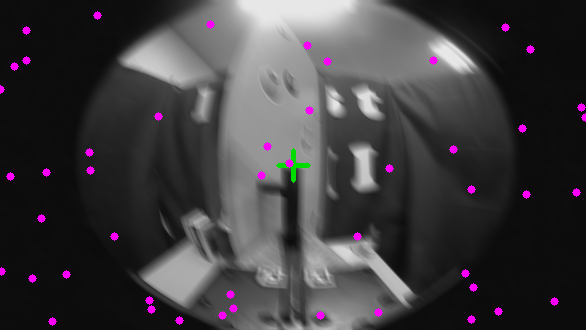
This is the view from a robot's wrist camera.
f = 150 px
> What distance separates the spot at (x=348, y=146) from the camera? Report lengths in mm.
Approximately 557 mm.
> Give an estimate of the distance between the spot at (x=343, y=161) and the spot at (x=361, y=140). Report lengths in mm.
Approximately 130 mm.
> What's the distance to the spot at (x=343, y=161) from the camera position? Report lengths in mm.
Approximately 561 mm.
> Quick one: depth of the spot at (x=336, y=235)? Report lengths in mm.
Approximately 591 mm.
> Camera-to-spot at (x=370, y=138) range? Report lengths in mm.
Approximately 563 mm.
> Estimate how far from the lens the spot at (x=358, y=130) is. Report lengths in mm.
Approximately 556 mm.
